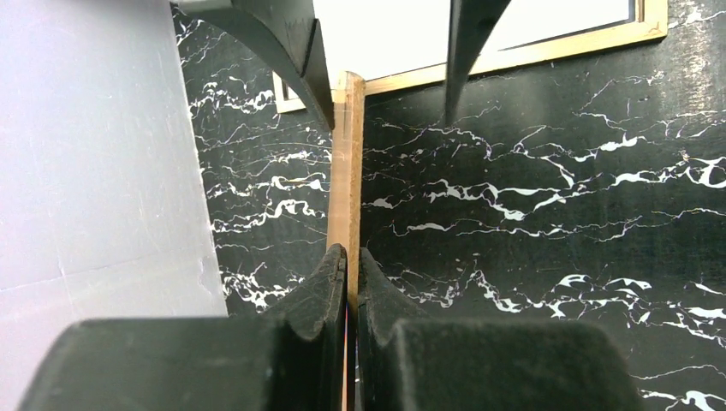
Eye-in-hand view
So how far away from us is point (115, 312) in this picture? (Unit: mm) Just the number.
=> 539
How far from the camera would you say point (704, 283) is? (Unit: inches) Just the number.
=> 13.1
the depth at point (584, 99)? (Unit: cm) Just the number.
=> 35.7
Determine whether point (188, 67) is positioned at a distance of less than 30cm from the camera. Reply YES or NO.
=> NO.
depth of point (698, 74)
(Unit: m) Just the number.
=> 0.313
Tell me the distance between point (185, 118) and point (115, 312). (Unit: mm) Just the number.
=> 340
